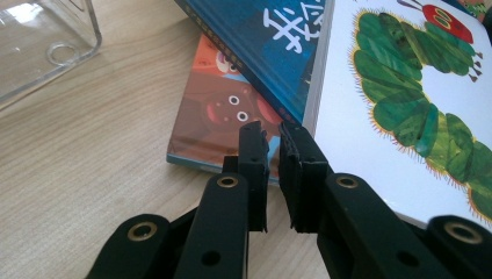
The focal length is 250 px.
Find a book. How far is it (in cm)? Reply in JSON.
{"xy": [223, 104], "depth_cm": 12.8}
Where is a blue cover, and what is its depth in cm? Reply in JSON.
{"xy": [267, 30], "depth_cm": 14.4}
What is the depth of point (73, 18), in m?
0.146
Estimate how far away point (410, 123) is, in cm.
12.5
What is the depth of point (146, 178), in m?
0.125
